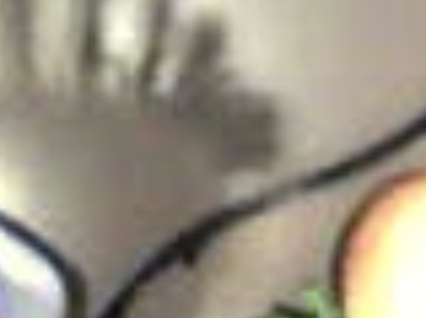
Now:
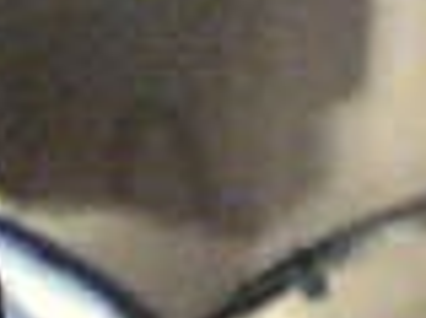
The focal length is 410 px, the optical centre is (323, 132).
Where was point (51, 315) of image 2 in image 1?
[9, 267]
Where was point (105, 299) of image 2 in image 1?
[50, 263]
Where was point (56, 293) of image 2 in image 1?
[14, 253]
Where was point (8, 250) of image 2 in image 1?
out of view
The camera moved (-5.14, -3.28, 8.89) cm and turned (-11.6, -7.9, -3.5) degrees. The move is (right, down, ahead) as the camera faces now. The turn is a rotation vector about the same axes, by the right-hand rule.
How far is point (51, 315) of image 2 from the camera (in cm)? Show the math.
Match in image 1: (9, 267)
Lens distortion: too large to triangulate
Depth ≈ 10.0 cm
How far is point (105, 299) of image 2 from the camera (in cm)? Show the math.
Match in image 1: (50, 263)
Lens distortion: too large to triangulate
Depth ≈ 10.7 cm
